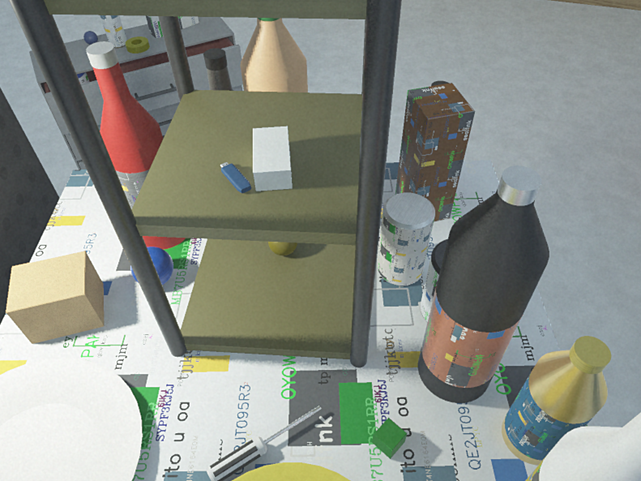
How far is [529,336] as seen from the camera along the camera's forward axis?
0.669 m

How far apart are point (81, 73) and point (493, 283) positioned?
1454mm

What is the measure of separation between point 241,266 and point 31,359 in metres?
0.291

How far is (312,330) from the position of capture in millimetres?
663

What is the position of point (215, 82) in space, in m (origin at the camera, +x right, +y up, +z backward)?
(-0.147, 0.220, -0.725)

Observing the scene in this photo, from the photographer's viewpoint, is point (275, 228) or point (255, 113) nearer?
point (275, 228)

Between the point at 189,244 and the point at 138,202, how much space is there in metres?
0.277

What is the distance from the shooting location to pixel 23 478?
22.03 inches

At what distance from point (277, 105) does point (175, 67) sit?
128mm

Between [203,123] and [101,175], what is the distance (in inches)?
7.44

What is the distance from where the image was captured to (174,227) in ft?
1.611

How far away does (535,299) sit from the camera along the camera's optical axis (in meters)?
0.707

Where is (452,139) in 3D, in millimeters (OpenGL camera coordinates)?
(176, 134, -692)

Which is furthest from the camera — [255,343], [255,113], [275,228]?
[255,343]

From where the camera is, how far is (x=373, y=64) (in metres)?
0.341

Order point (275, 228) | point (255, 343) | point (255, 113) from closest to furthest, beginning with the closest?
point (275, 228) → point (255, 113) → point (255, 343)

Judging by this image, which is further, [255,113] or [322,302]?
[322,302]

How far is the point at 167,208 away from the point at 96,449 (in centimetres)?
29.1

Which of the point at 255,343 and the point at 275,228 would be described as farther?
the point at 255,343

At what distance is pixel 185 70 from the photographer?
0.620 metres

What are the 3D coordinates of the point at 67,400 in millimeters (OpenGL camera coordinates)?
(-300, -190, -617)

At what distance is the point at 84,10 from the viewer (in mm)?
339

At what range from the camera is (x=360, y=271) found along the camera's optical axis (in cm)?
50.4
